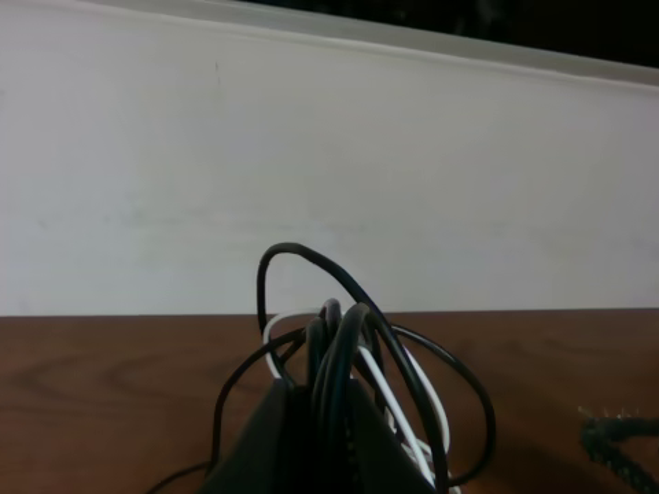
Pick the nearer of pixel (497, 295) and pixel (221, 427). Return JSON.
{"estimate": "pixel (221, 427)"}
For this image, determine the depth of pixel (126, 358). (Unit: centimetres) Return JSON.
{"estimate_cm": 50.8}
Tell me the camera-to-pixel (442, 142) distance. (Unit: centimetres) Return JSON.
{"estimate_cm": 54.5}
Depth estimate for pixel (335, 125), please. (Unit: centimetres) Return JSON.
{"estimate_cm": 50.3}
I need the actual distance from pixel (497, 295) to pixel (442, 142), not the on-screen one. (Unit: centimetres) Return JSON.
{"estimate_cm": 29.1}
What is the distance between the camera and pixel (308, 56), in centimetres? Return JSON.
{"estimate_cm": 45.9}
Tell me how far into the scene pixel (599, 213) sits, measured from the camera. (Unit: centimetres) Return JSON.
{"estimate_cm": 66.6}
